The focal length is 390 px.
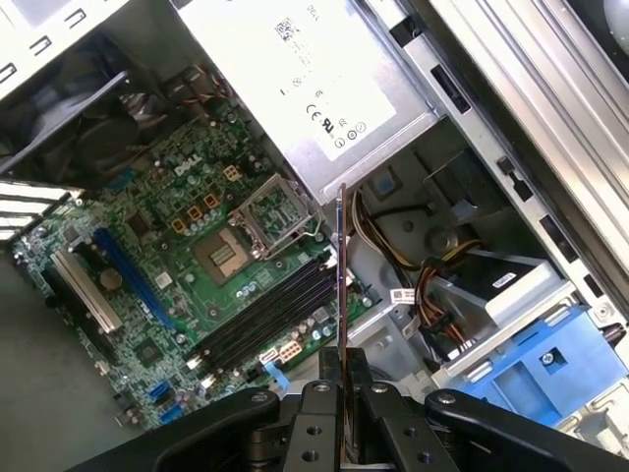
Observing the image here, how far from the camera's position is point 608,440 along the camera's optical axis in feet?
0.644

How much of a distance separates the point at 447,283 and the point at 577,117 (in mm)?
213

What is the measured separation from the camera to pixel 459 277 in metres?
0.269

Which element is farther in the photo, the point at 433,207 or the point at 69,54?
the point at 433,207

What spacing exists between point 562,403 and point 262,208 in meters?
0.255

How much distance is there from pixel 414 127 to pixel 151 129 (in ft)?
0.603

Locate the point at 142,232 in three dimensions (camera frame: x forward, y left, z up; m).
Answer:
(0.352, 0.157, 0.007)

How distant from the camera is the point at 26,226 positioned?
0.356 metres

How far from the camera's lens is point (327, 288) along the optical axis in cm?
34.3

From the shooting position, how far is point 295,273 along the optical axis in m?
0.343

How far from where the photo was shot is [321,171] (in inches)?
8.01

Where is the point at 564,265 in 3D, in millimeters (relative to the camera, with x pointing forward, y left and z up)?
(194, -126, -13)

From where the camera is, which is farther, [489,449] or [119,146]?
[119,146]

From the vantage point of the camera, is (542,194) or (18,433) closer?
(542,194)

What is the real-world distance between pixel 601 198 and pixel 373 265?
21.5cm

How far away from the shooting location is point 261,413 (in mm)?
103

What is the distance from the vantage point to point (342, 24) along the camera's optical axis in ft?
0.657

